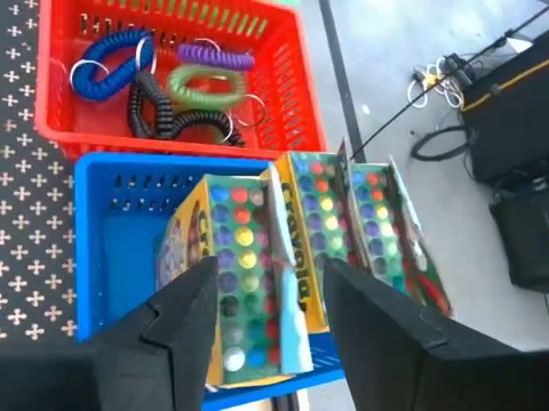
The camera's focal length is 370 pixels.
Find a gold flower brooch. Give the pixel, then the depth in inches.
I can't answer that: there isn't a gold flower brooch in the photo.

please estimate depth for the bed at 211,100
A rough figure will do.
I'd need a view that shows the bed, and this one doesn't.

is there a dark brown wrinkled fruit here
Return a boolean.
False

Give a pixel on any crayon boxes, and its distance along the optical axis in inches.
309,246, 6 inches

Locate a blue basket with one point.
114,246

